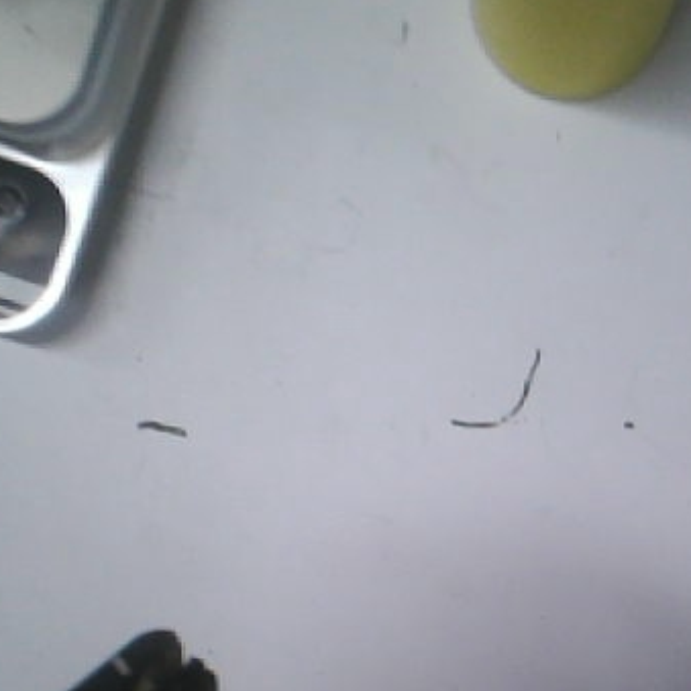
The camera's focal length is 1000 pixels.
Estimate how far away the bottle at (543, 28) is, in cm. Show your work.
Real span ~ 5.6 cm
Edge pixels: (477, 28), (663, 28)
Span in the image = 663 - 477 = 186 px
Distance = focal length * real span / span in the image = 1000 * 5.6 / 186 = 30.1 cm
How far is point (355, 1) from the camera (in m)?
0.327
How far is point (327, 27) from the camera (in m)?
0.327
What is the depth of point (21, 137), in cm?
28.8
